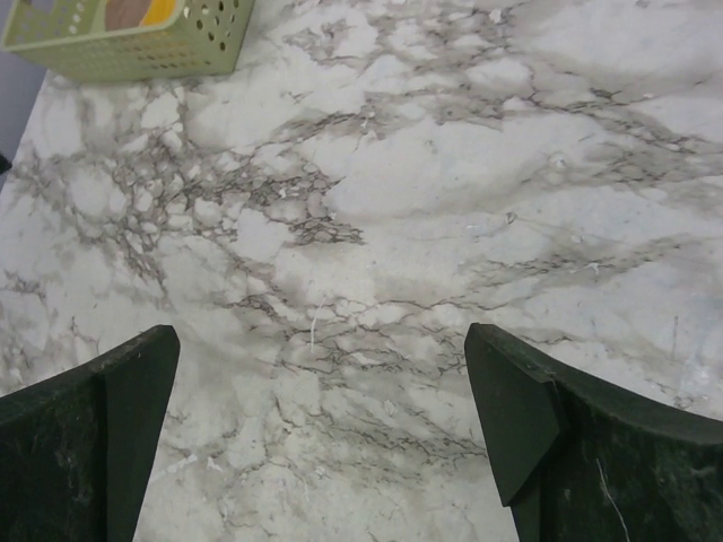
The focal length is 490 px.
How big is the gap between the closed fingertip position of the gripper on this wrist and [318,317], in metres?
0.215

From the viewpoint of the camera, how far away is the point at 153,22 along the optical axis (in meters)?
0.458

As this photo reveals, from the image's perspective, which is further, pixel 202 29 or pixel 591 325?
pixel 202 29

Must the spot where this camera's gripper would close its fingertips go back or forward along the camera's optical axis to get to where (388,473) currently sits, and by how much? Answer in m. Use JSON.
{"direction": "forward", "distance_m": 0.165}

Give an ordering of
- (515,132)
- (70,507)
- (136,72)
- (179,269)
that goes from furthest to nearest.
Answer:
1. (136,72)
2. (179,269)
3. (515,132)
4. (70,507)

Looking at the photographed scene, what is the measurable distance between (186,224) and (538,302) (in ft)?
1.027

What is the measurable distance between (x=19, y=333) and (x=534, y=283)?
0.550m

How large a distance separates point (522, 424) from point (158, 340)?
0.094 meters

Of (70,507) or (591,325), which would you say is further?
(591,325)

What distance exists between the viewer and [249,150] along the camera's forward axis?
432 mm

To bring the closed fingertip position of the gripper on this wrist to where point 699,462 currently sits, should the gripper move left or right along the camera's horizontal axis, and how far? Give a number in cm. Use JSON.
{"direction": "right", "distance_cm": 5.0}

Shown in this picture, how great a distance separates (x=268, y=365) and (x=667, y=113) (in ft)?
1.013

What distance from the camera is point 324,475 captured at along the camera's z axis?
333 millimetres

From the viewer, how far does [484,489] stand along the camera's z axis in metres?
0.286

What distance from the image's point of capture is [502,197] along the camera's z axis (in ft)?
1.046

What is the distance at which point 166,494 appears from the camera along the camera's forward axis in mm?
392

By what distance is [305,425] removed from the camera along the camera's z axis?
34.8cm

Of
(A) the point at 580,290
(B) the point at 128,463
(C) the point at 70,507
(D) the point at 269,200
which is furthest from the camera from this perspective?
(D) the point at 269,200

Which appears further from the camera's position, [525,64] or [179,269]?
[179,269]

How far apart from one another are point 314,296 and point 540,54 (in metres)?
0.227

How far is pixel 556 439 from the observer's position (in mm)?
90

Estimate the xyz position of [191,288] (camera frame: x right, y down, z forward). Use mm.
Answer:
(-151, 16, 428)

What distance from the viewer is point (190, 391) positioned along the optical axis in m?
0.403

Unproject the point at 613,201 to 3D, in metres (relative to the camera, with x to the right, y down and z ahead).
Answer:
(0.146, -0.040, 0.288)

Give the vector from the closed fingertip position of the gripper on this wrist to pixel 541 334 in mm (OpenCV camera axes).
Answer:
(117, 18, 142)

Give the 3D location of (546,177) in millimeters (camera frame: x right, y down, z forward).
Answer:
(115, -58, 309)

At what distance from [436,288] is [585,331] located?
0.093 m
